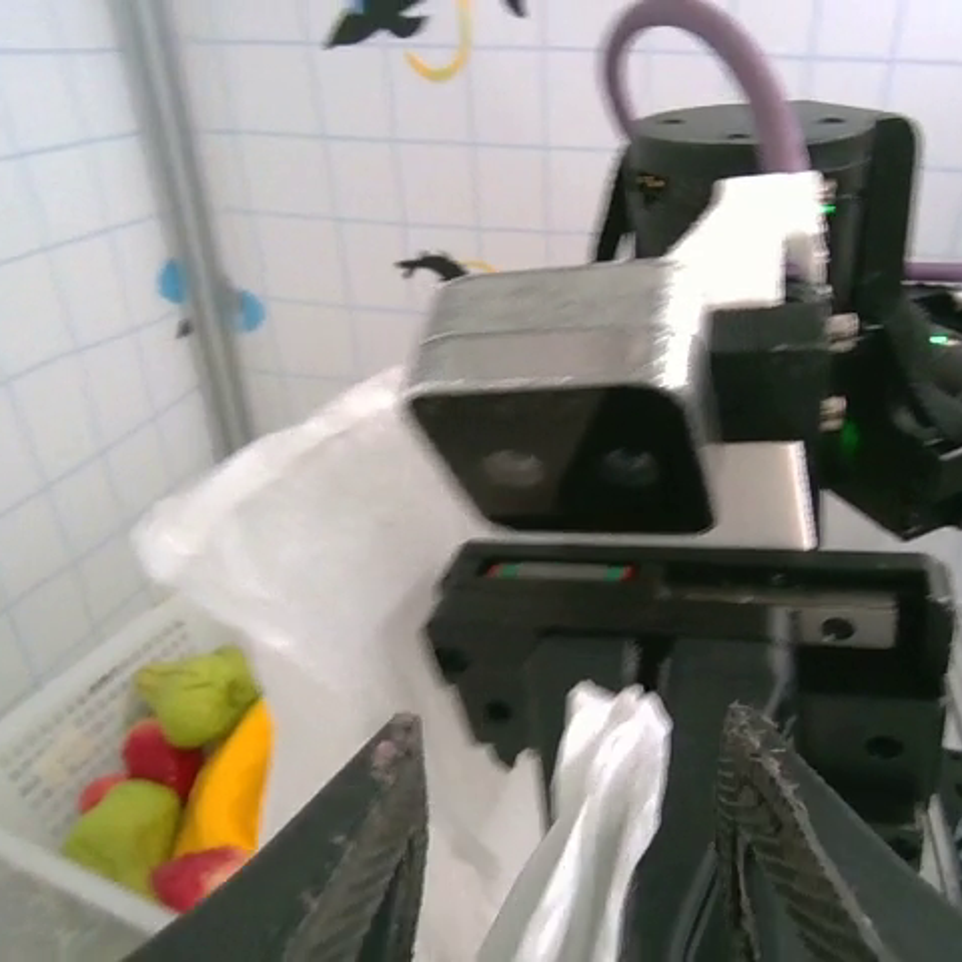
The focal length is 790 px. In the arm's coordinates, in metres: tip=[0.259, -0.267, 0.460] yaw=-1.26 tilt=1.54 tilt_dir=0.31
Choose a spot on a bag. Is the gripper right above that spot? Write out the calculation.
Bag: at (566, 906)
Spot straight below the gripper: (570, 868)
Error right in the image ≈ 0.000 m
Error up in the image ≈ -0.003 m
Image right, in the arm's axes = (cos(yaw), sin(yaw)) = (cos(-1.26), sin(-1.26)) = (0.306, -0.952)
Image up, in the arm's axes = (-sin(yaw), cos(yaw)) = (0.952, 0.306)
Move = error right × image right + error up × image up = 0.000 × (0.306, -0.952) + (-0.003) × (0.952, 0.306) = (-0.003, -0.001) m
Target = tip + move = (0.259, -0.267) + (-0.003, -0.001) = (0.256, -0.268) m
Distance to move = √((-0.003)² + (-0.001)²) = 0.003 m
Lined up (within 0.02 m)? 0.003 < 0.02, so yes
